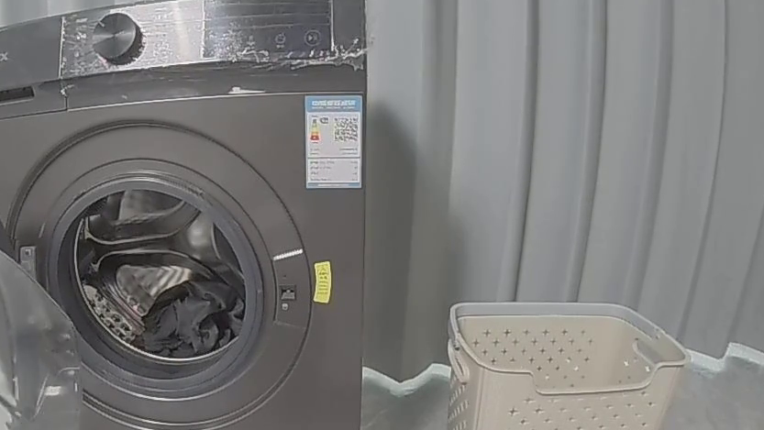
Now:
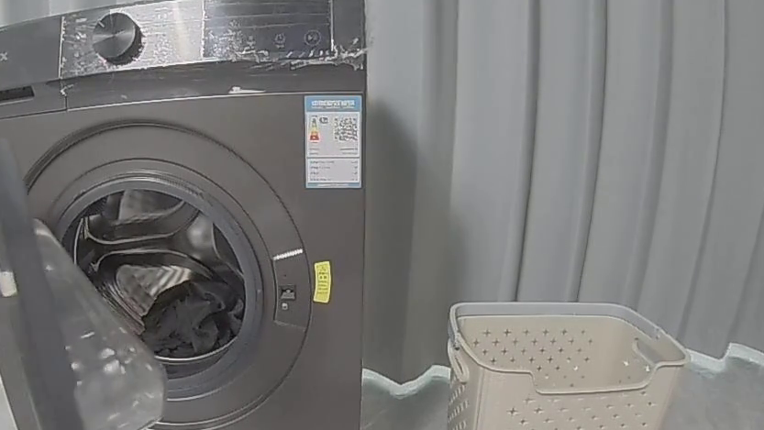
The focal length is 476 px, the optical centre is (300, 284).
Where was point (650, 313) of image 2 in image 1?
[650, 313]
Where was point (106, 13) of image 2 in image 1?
[106, 13]
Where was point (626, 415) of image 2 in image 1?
[626, 415]
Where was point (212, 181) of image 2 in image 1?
[212, 181]
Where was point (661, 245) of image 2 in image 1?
[661, 245]
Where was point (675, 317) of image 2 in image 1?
[675, 317]
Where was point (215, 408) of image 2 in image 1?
[215, 408]
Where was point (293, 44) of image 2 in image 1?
[294, 44]
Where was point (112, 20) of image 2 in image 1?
[112, 20]
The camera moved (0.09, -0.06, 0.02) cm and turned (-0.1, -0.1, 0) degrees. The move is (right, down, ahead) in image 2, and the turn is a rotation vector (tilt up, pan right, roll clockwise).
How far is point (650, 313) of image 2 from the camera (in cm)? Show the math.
Same point in image 1: (650, 313)
Lens distortion: too large to triangulate
Depth by eye ≈ 117.8 cm
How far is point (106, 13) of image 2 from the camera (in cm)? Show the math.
Same point in image 1: (106, 13)
Lens distortion: too large to triangulate
Depth by eye ≈ 51.4 cm
